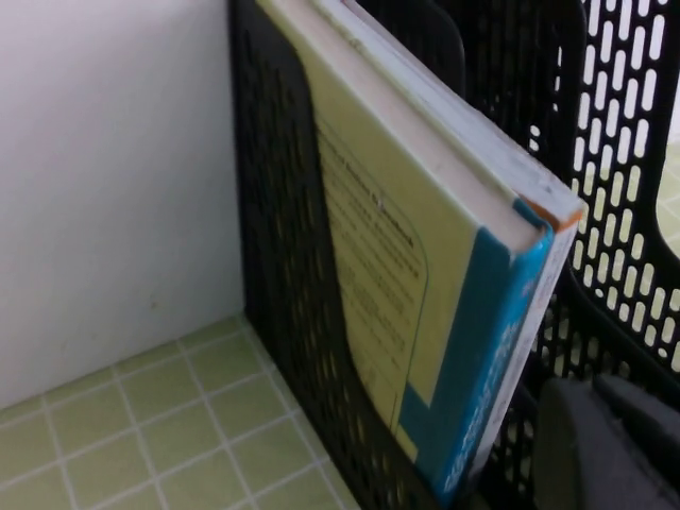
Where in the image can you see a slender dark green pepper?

can't see any slender dark green pepper

